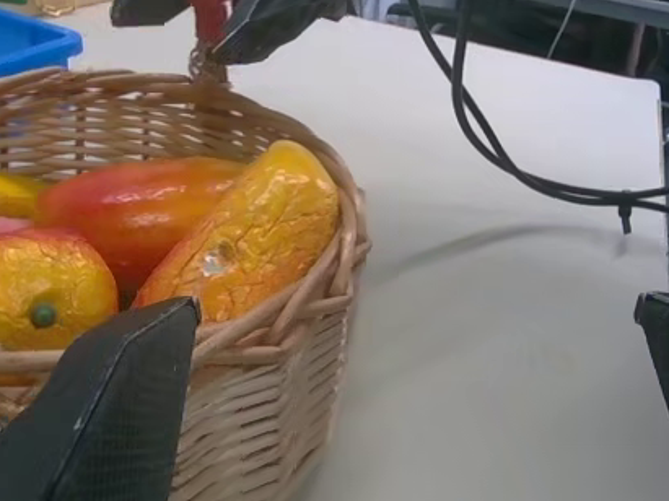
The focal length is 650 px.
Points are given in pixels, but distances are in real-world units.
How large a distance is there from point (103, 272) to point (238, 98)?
0.126m

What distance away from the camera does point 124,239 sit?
0.237 m

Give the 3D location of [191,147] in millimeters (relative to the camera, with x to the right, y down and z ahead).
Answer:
(-70, -51, 318)

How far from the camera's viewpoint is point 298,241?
22.5cm

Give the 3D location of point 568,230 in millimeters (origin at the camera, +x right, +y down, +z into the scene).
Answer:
(157, -14, 429)

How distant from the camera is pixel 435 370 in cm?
30.9

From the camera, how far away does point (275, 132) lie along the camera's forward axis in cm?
30.0

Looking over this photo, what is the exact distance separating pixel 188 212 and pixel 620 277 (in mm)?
277

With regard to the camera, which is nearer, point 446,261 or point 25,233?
point 25,233

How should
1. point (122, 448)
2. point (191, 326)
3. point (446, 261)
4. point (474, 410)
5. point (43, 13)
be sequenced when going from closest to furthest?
point (122, 448)
point (191, 326)
point (474, 410)
point (446, 261)
point (43, 13)

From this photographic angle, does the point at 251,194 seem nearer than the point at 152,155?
Yes

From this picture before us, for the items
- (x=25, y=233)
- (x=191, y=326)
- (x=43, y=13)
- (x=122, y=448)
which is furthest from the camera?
(x=43, y=13)

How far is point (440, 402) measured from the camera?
293 mm

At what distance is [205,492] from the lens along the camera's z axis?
19.8 centimetres

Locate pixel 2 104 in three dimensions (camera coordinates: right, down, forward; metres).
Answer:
(-0.143, -0.063, 0.279)

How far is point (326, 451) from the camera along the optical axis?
262 millimetres

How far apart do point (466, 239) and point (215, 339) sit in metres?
0.263

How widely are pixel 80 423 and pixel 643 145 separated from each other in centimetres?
59.9

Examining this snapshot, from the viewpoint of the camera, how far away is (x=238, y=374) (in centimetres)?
18.0

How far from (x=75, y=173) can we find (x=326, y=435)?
0.170 meters

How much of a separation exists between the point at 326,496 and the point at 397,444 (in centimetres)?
4.1

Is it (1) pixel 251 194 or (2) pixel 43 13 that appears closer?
(1) pixel 251 194

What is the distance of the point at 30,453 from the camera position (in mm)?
60
